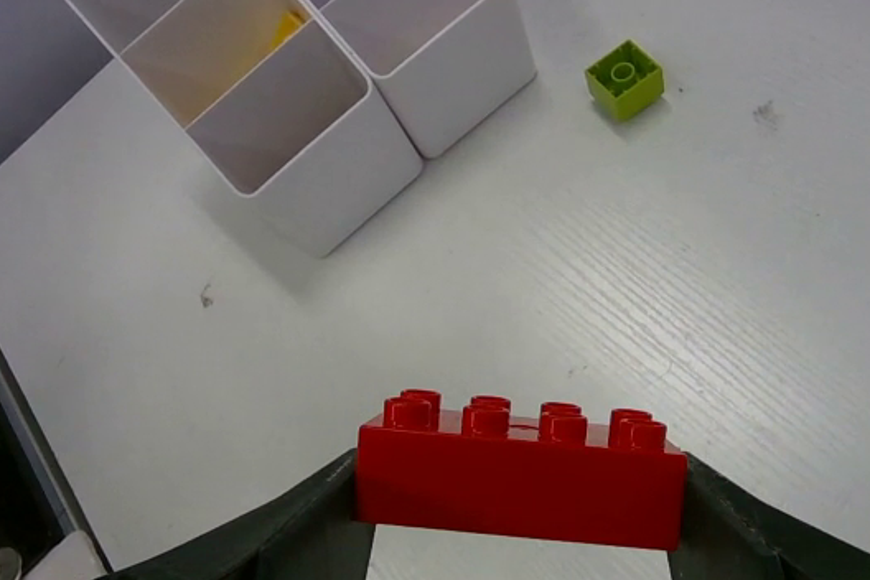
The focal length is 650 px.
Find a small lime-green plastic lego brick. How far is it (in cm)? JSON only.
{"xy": [626, 83], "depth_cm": 35.9}
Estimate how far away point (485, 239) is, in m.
0.37
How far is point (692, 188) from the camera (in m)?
0.35
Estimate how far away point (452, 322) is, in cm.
36.1
